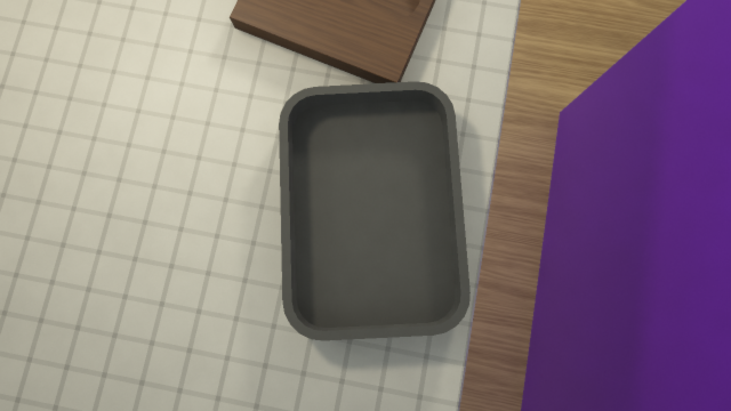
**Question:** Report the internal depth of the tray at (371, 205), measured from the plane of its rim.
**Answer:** 2.4 cm

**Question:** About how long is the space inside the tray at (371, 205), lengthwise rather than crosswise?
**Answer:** 19.7 cm

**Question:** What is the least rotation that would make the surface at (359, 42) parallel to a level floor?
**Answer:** 0°

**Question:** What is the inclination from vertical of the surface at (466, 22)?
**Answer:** 90°

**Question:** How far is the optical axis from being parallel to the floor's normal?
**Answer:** 9°

